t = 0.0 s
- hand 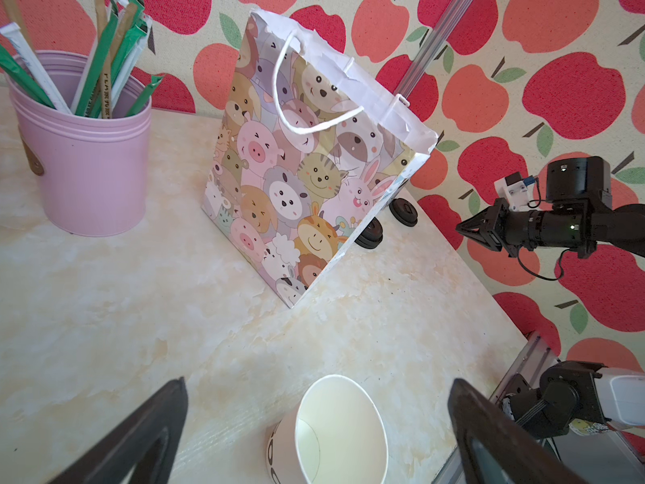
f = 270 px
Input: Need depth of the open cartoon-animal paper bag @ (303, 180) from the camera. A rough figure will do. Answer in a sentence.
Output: I'd say 302 millimeters.
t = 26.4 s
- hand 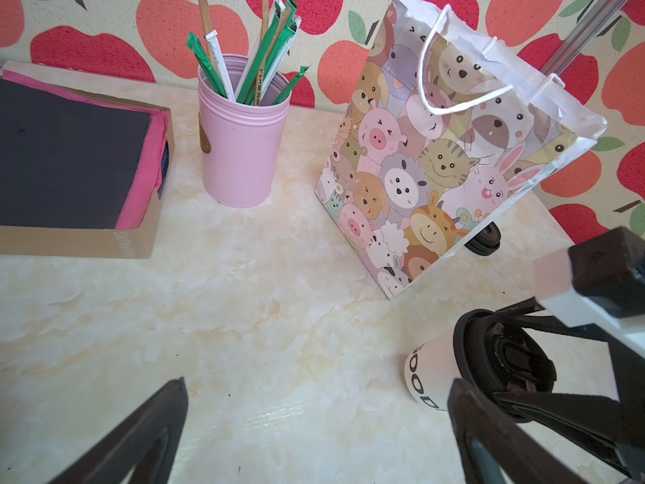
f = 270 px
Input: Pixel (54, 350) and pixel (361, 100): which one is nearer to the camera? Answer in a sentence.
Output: Pixel (54, 350) is the nearer one.
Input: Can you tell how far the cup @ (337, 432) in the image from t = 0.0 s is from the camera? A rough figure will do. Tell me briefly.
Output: About 306 millimeters from the camera.
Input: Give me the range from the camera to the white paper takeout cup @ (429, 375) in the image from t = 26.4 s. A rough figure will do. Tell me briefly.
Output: About 285 millimeters.
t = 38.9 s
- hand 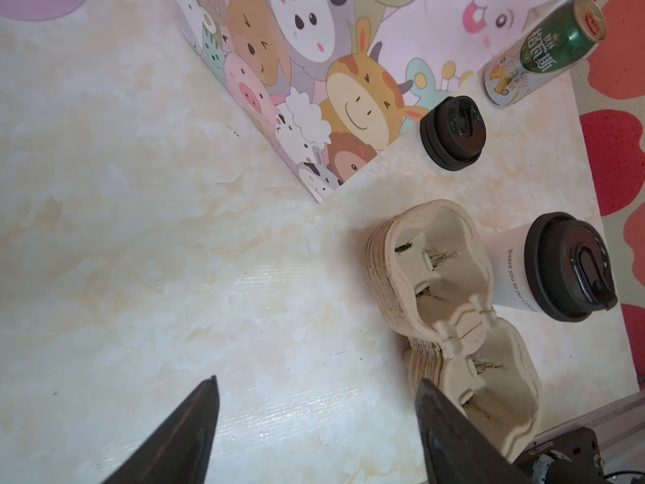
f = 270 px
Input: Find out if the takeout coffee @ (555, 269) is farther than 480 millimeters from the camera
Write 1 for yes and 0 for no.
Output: 0
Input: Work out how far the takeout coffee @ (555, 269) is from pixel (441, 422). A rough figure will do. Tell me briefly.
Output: Approximately 214 millimeters.
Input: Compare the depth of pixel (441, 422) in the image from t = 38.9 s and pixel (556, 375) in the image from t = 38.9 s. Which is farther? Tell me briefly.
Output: Farther: pixel (556, 375) in the image from t = 38.9 s
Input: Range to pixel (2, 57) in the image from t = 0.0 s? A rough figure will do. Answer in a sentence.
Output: Its depth is about 176 millimeters.
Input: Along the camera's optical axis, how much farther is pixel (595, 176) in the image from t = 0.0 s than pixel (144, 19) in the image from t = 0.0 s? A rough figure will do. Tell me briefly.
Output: Close to 134 millimeters.
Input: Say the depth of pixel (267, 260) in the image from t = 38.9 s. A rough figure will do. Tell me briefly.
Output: Maybe 261 millimeters.
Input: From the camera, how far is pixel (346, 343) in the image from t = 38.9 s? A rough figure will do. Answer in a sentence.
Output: It's about 279 millimeters away.
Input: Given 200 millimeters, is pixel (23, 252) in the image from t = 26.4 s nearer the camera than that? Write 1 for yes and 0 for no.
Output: 0
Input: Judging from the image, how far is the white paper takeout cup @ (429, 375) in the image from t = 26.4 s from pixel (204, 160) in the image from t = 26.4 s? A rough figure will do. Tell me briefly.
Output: Best guess: 366 millimeters.
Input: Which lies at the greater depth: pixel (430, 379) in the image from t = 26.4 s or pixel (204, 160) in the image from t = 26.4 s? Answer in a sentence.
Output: Pixel (204, 160) in the image from t = 26.4 s is the farther one.
